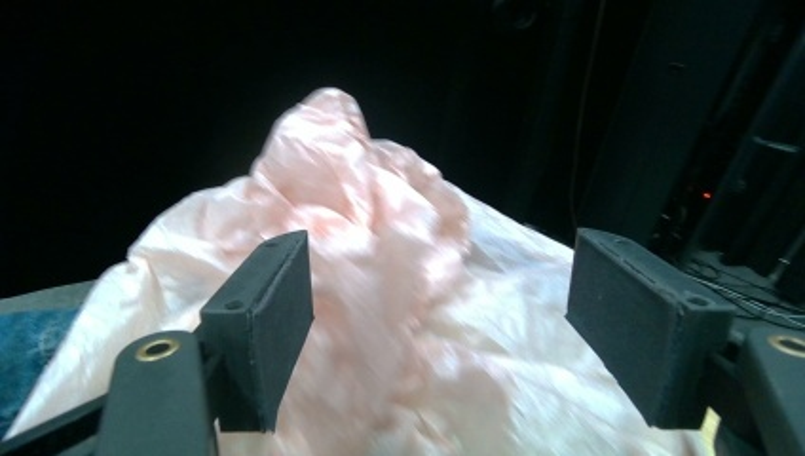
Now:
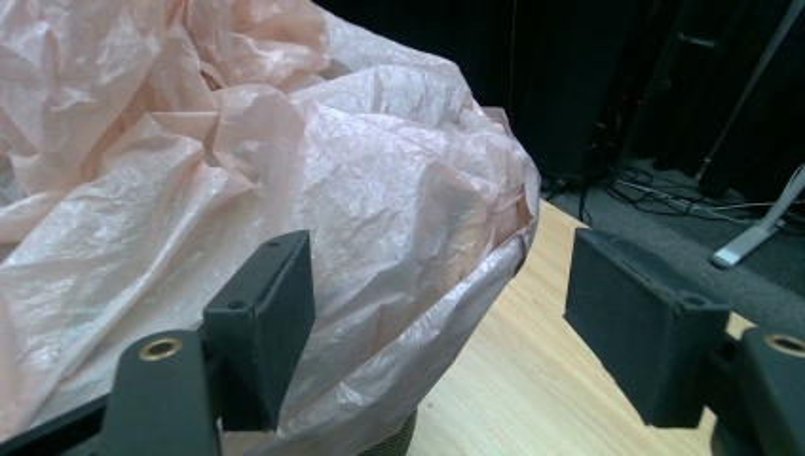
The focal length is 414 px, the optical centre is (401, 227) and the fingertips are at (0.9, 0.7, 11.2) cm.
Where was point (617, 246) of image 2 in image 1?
out of view
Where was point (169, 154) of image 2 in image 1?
[391, 438]
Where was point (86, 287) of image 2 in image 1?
out of view
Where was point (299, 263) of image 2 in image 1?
out of view
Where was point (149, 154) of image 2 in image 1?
[382, 435]
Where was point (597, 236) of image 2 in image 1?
out of view
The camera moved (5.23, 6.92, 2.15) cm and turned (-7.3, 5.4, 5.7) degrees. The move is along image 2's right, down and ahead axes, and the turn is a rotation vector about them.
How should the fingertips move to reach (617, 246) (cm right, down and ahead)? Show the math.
Match in image 1: out of view, so can't triangulate
Depth: about 8.8 cm
Right of the camera = (x - centre x) * depth / focal length = (617 - 401) * 8.8 / 414 = 4.6 cm
Down from the camera = (y - centre y) * depth / focal length = (246 - 227) * 8.8 / 414 = 0.4 cm
Offset = (right, down, depth) - fingertips = (4.6, 0.4, 8.8) - (0.9, 0.7, 11.2) = (3.7, -0.3, -2.4) cm
Between the fingers? maybe
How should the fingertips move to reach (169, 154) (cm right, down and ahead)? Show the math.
Match in image 1: (391, 438)
Lens distortion: small
With the camera's turn undone = (391, 438) rotated by (7.3, -5.4, -5.7) degrees = (371, 378)
Disparity in y = 378 - 154 = 224 px
Pixels from centre = 378 - 227 = 151 px
Depth = (focal length * move down - pixels from centre * move ahead) / disparity = (414 * 6.92 - 151 * 2.15) / 224 = (2864.88 - 324.65) / 224 = 2540.23 / 224 = 11.3 cm
Right of the camera = (x - centre x) * depth / focal length = (169 - 401) * 11.3 / 414 = -6.3 cm
Down from the camera = (y - centre y) * depth / focal length = (154 - 227) * 11.3 / 414 = -2.0 cm
Offset = (right, down, depth) - fingertips = (-6.3, -2.0, 11.3) - (0.9, 0.7, 11.2) = (-7.2, -2.7, 0.1) cm
Between the fingers? no
